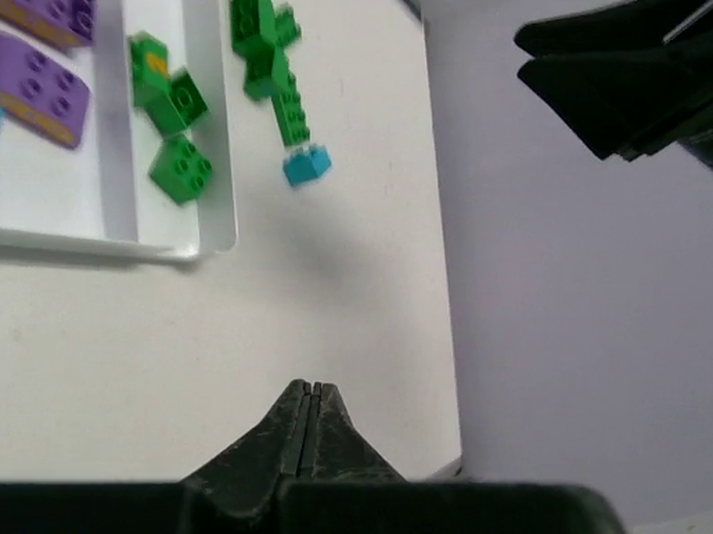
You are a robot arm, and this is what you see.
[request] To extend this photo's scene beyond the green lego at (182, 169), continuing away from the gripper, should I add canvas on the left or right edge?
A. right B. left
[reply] B
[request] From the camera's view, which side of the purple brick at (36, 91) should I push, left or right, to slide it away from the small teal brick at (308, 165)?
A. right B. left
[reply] A
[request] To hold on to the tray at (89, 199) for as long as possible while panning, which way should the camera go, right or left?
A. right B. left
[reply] B
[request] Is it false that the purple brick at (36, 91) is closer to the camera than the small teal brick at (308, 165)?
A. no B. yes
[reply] A
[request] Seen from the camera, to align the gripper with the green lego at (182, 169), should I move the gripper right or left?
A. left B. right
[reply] A
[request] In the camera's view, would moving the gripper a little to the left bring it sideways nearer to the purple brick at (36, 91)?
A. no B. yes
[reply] B
